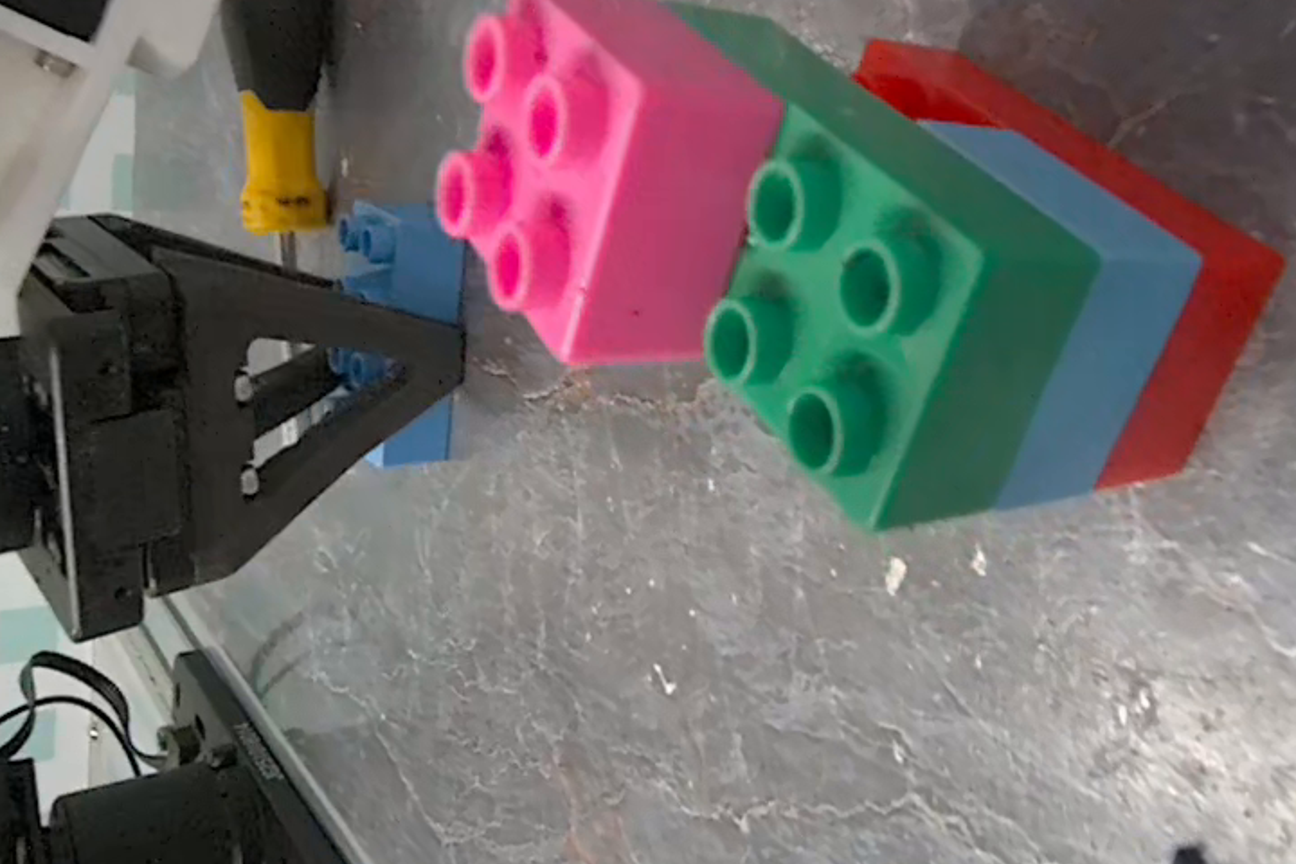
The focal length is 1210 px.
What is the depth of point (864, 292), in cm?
12.2
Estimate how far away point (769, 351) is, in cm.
13.1
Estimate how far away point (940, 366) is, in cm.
11.8
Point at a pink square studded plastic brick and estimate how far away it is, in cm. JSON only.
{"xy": [593, 193], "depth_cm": 13.0}
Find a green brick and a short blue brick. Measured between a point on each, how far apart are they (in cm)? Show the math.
Green brick: at (904, 299), depth ≈ 11.5 cm
Short blue brick: at (1145, 276), depth ≈ 13.1 cm
Difference across the image ≈ 2.8 cm
Depth difference = 13.1 - 11.5 = 1.6 cm
Distance = sqrt(difference across the image^2 + depth difference^2) = sqrt(2.8^2 + 1.6^2) = 3.2 cm
